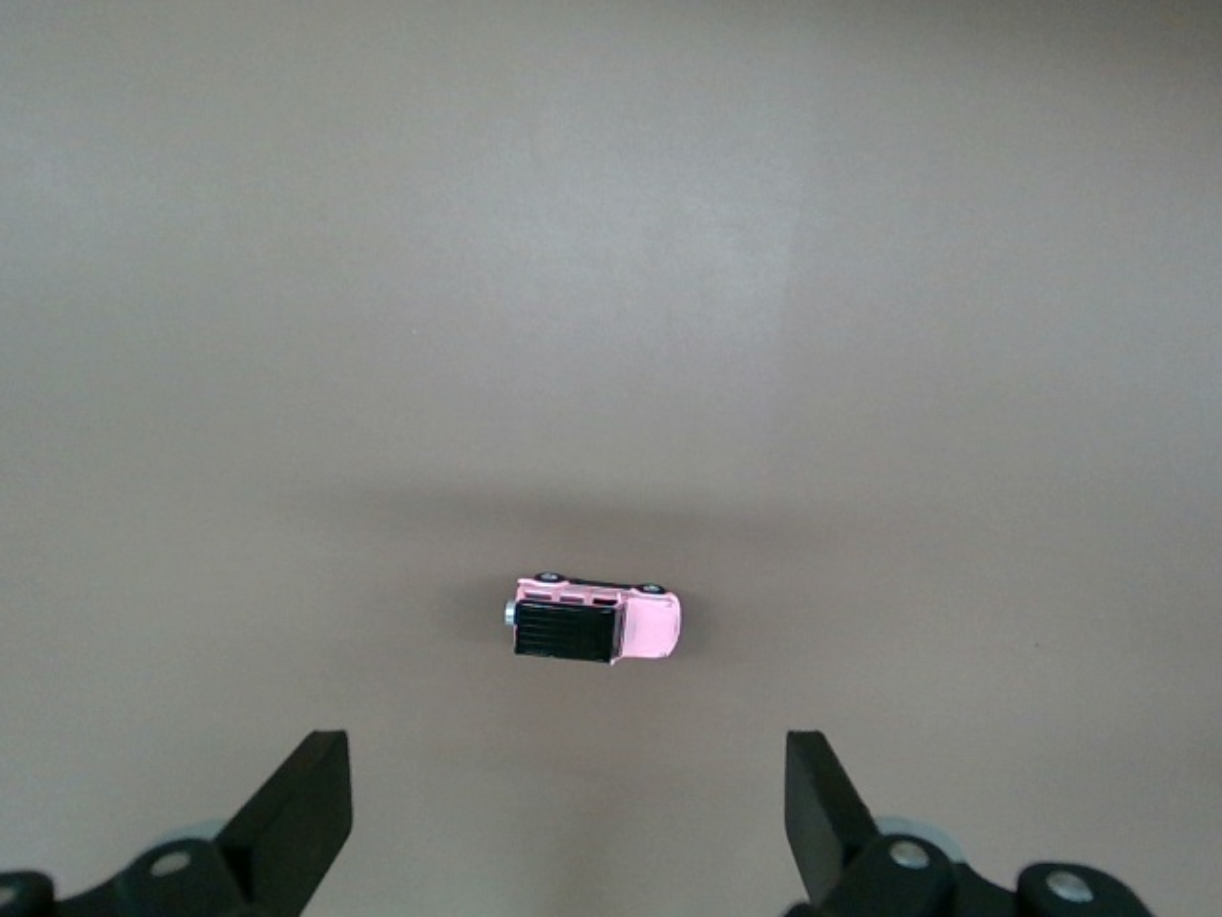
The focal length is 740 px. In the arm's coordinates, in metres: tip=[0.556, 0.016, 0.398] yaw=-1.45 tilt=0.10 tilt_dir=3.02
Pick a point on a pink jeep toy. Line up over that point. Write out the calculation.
Pink jeep toy: at (566, 619)
Spot straight below the gripper: (616, 450)
Gap right in the picture ≈ -0.037 m
Gap up in the picture ≈ -0.114 m
Picture right, in the arm's axes = (cos(yaw), sin(yaw)) = (cos(-1.45), sin(-1.45)) = (0.121, -0.993)
Picture up, in the arm's axes = (-sin(yaw), cos(yaw)) = (0.993, 0.121)
Move = gap right * picture right + gap up * picture up = -0.037 * (0.121, -0.993) + (-0.114) * (0.993, 0.121) = (-0.118, 0.023) m
Target = tip + move = (0.556, 0.016) + (-0.118, 0.023) = (0.438, 0.039) m
Length of the move = sqrt((-0.118)^2 + 0.023^2) = 0.120 m
Lined up before the move (within 0.02 m)? 0.120 >= 0.02, so no
